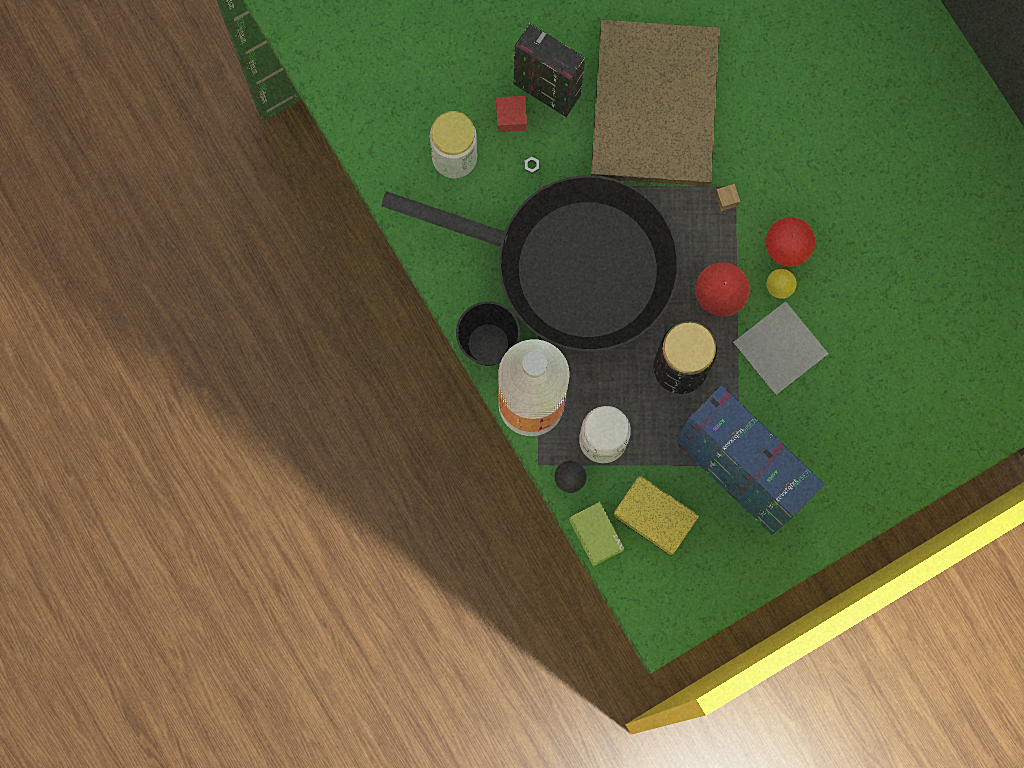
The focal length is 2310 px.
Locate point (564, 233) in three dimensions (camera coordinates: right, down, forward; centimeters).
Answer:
(7.1, -20.3, 312.2)

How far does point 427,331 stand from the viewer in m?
4.063

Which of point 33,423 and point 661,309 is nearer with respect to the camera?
point 661,309

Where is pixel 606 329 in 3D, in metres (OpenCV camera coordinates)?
(0.127, -0.073, 3.101)

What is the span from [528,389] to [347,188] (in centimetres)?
136.8

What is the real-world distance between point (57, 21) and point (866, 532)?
1886mm

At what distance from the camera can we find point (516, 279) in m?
3.103

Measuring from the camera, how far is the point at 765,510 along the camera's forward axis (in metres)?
2.953

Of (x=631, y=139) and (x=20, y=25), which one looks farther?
(x=20, y=25)

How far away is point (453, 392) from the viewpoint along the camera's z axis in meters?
4.045

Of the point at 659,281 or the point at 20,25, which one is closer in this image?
the point at 659,281

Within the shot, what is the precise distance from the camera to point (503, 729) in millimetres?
3950

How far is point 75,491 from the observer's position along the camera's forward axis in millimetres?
4013

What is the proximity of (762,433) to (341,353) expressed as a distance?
1.348 m

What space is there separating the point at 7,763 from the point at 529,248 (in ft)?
4.792

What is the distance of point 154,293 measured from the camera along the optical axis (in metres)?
4.071

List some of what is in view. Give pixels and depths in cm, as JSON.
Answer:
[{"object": "cup", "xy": [487, 332], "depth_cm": 310.0}, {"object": "pan", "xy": [577, 259], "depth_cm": 311.7}]

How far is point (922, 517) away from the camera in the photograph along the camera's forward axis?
4013mm
